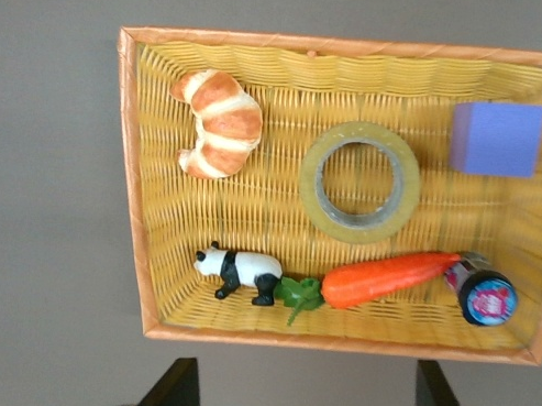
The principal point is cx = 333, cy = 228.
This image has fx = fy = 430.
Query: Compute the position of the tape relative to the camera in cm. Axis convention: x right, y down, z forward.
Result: (3.4, 0.0, 39.5)
